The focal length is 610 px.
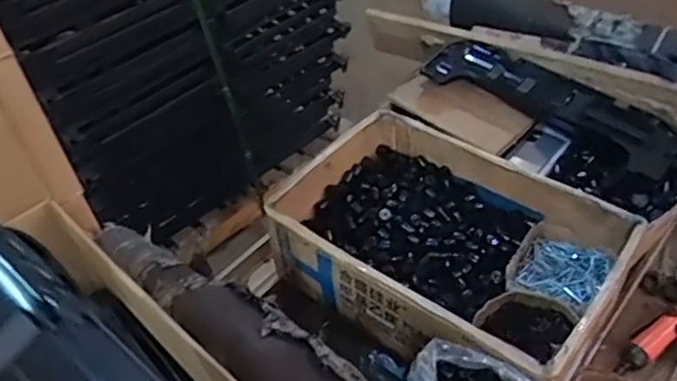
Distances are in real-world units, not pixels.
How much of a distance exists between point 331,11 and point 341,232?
126.7 centimetres

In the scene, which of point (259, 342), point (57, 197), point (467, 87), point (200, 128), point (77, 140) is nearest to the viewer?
point (259, 342)

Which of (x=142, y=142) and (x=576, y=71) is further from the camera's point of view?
(x=142, y=142)

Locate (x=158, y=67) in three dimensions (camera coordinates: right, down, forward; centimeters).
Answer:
(-48.8, -33.3, 164.4)

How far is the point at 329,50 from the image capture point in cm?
228.8

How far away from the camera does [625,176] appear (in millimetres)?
1113

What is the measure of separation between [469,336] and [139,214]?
1631 millimetres

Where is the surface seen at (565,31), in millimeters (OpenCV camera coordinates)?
(562, -394, 1507)

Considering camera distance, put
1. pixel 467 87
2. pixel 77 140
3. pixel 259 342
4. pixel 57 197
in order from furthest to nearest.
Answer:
1. pixel 77 140
2. pixel 467 87
3. pixel 57 197
4. pixel 259 342

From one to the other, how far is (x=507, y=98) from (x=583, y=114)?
171 millimetres

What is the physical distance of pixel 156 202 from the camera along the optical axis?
2.187 m

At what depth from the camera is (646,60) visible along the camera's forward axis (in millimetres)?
1291

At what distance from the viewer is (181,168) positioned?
6.994 feet

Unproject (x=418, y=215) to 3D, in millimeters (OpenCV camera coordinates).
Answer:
(152, 47, 1145)

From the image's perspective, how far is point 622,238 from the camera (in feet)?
3.273

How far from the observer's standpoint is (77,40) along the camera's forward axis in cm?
147.2

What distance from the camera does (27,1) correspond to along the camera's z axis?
4.436ft

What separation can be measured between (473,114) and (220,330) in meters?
0.747

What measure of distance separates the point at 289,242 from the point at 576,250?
498mm

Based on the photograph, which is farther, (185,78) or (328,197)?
(185,78)

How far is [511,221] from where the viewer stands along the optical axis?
1.125 metres

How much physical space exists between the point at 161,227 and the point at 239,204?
0.277 metres

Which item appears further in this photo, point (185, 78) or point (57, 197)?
point (185, 78)
